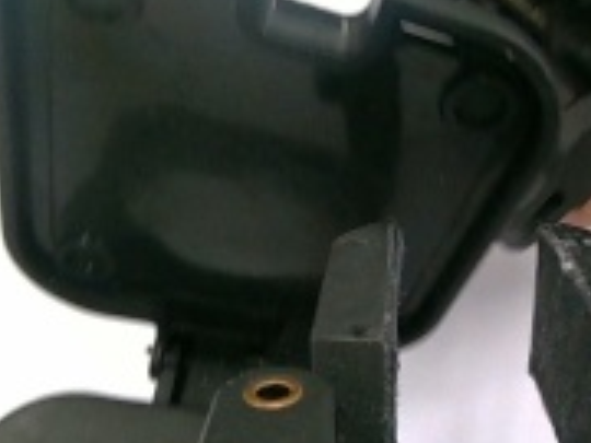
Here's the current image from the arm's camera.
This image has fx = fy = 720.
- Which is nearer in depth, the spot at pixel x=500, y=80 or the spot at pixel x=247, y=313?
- The spot at pixel x=500, y=80.
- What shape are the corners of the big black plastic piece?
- Rounded
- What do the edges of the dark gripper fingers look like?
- They look rough and scuffed, with pale worn marks along them.
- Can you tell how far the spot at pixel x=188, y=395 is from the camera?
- 13.6 centimetres.
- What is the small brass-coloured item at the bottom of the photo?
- A metal ring or threaded insert
